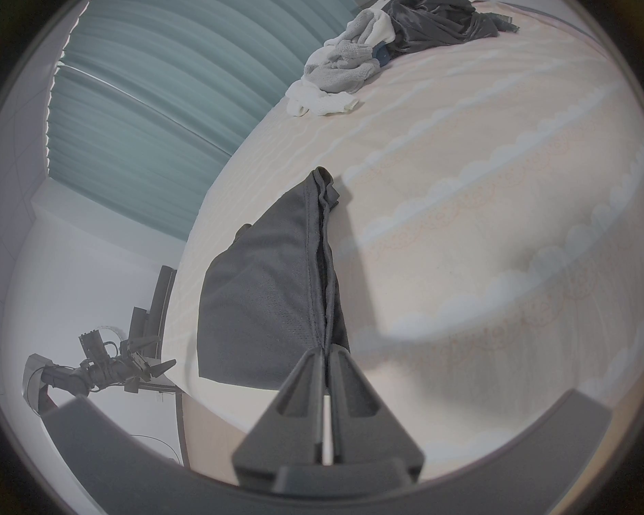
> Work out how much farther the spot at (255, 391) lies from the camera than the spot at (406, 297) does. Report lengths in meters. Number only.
0.051
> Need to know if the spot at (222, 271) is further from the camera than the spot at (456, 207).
yep
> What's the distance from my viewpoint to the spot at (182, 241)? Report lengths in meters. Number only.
2.199
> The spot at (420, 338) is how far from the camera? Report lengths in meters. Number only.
0.087
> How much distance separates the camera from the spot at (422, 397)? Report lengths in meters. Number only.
0.072
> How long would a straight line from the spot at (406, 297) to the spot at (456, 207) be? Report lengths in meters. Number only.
0.067
